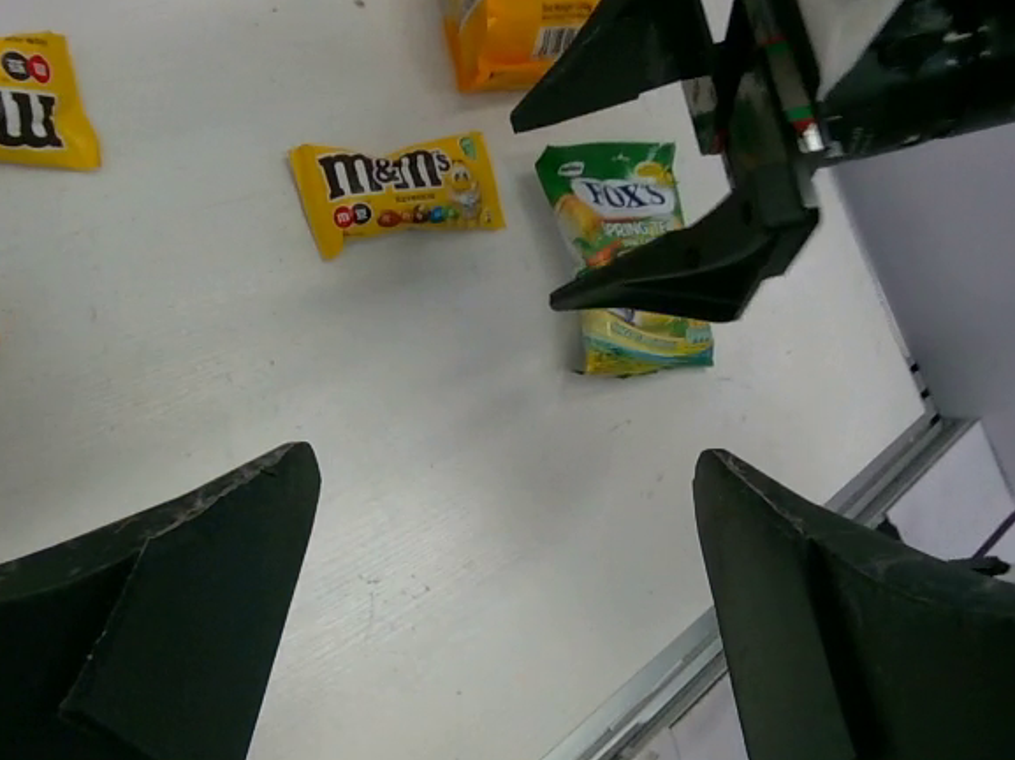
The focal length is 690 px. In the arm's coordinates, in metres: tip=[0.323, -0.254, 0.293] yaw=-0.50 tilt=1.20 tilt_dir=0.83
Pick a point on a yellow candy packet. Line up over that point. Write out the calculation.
Yellow candy packet: at (34, 122)
Going straight down, the gripper lands at: (260, 519)
Gap right in the image ≈ -0.127 m
Gap up in the image ≈ 0.182 m
Image right, in the arm's axes = (cos(yaw), sin(yaw)) = (cos(-0.50), sin(-0.50)) = (0.878, -0.479)
Image up, in the arm's axes = (-sin(yaw), cos(yaw)) = (0.479, 0.878)
Move = gap right · image right + gap up · image up = -0.127 · (0.878, -0.479) + 0.182 · (0.479, 0.878) = (-0.024, 0.221) m
New position = tip + move = (0.323, -0.254) + (-0.024, 0.221) = (0.299, -0.033) m
Length of the move = √((-0.024)² + 0.221²) = 0.222 m
Lined up before moving (within 0.02 m)? 0.222 ≥ 0.02, so no
